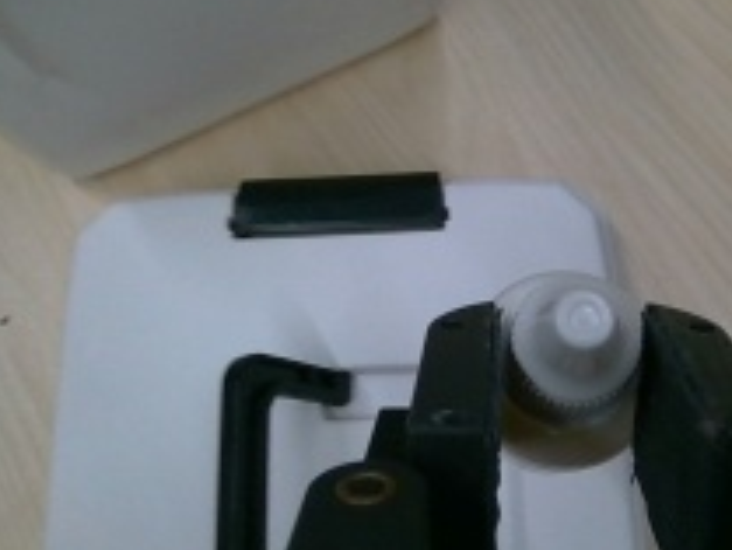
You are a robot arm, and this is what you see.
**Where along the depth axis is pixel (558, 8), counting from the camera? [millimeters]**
299mm

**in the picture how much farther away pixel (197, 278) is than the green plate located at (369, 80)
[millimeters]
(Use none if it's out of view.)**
none

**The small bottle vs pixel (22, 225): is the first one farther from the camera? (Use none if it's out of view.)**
no

